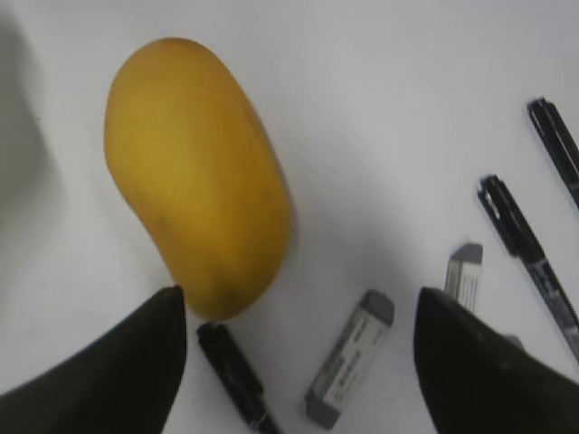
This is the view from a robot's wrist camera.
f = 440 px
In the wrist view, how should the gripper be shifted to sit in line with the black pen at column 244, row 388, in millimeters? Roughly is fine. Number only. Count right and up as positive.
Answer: -24, -83
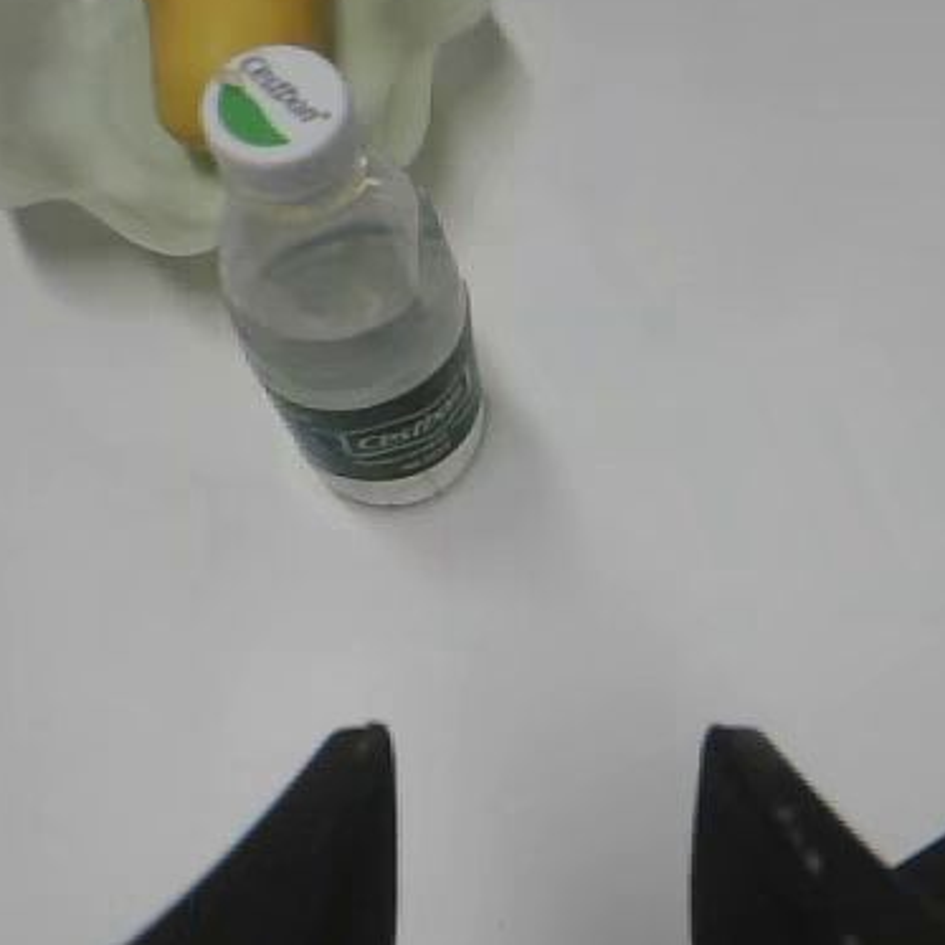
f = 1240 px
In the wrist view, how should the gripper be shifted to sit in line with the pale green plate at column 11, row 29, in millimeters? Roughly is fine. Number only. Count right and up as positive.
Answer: -193, 66
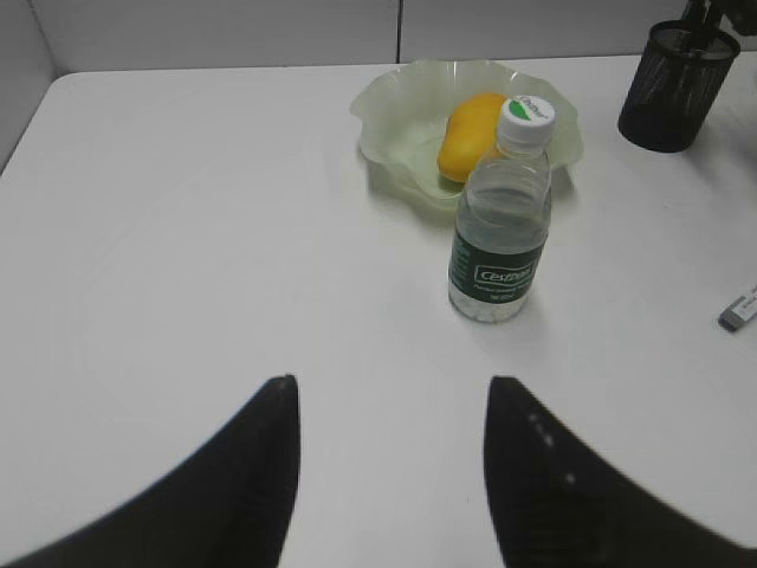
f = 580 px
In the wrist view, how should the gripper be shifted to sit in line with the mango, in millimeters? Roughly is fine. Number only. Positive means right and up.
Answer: 79, 3
